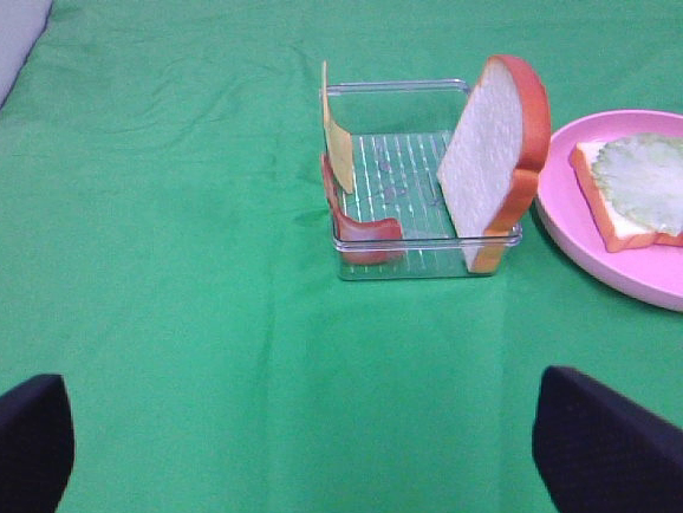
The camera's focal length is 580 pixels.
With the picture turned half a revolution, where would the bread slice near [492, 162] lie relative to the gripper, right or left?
left

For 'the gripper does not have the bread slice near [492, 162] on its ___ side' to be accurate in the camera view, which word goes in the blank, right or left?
left

